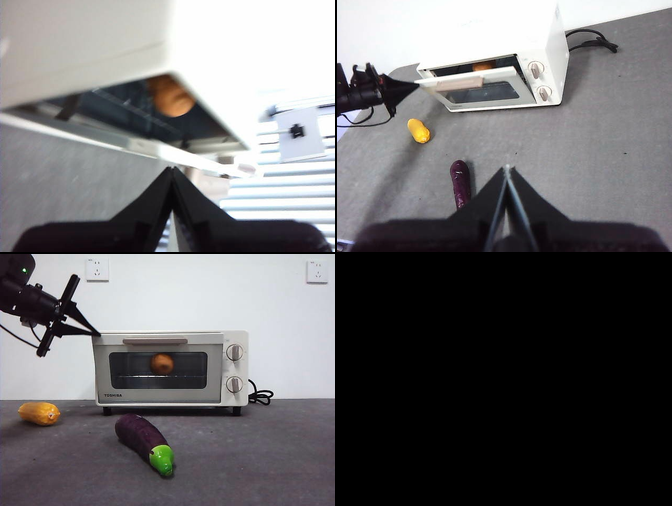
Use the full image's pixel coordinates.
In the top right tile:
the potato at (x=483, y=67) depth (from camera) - 23.3 in
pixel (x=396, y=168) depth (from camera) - 29.2 in
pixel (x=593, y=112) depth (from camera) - 23.7 in
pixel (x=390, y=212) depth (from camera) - 25.3 in
